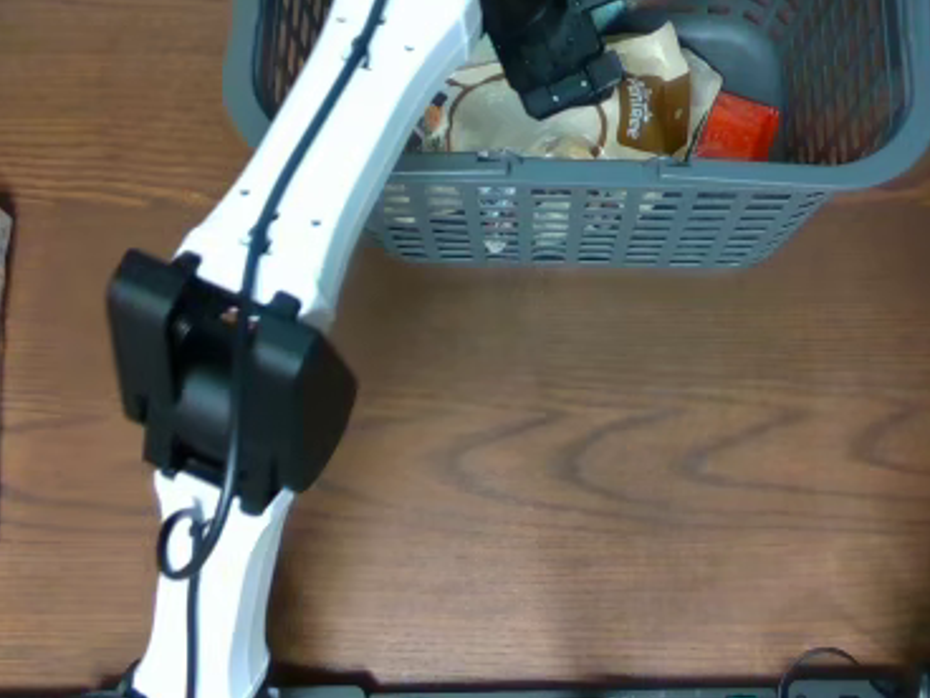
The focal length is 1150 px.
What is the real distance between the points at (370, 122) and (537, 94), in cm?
24.1
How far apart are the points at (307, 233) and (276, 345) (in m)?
0.051
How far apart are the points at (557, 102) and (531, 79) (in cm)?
2.5
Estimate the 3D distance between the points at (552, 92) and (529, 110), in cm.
1.9
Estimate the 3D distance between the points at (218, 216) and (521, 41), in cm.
28.2
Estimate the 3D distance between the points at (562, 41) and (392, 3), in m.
0.203
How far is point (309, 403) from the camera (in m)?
0.509
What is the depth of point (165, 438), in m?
0.546
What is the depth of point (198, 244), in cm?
49.2
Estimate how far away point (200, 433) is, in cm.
53.6
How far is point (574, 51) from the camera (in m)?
0.708
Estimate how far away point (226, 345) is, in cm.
54.5
